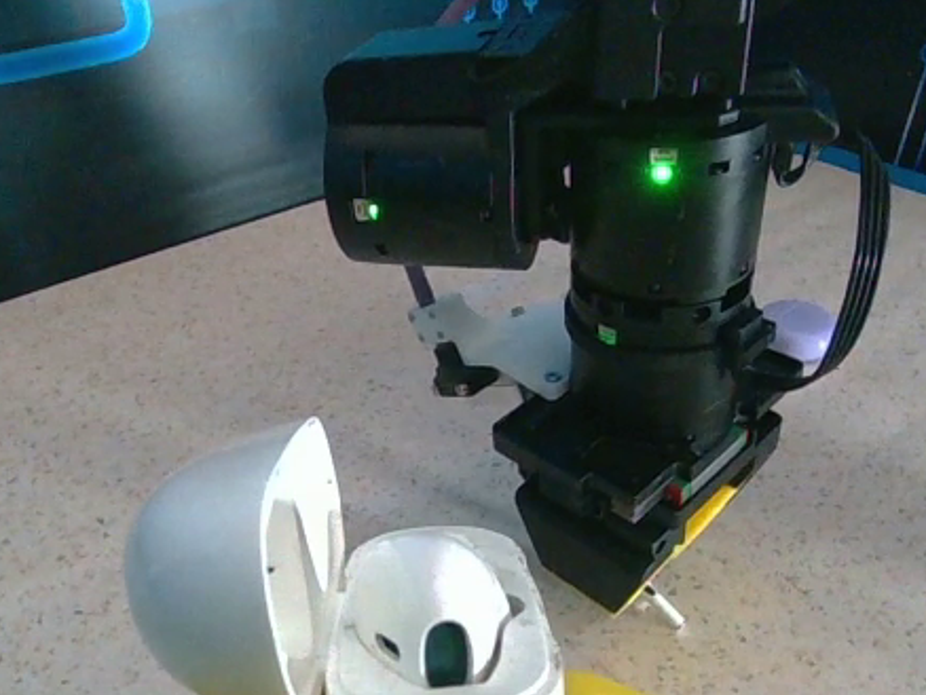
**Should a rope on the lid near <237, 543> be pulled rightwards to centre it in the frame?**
yes

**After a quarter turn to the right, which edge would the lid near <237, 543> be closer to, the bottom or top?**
top

